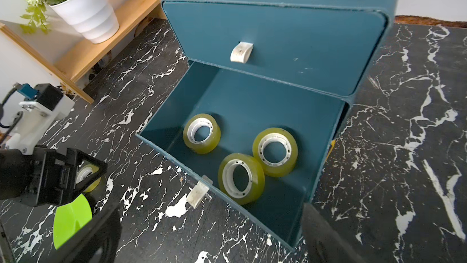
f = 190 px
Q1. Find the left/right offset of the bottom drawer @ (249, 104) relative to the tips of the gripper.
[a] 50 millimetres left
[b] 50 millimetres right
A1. b

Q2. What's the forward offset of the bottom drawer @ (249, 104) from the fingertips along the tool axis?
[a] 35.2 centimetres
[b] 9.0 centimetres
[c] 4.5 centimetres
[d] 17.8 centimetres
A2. d

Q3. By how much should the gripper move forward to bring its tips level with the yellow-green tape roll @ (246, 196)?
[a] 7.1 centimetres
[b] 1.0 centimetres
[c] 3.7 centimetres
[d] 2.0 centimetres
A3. a

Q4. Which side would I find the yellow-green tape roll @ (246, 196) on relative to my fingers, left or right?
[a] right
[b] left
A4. a

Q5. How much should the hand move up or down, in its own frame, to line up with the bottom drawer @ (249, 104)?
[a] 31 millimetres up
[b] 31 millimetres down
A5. b

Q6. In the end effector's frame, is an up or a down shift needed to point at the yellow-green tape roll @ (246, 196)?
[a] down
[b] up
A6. a

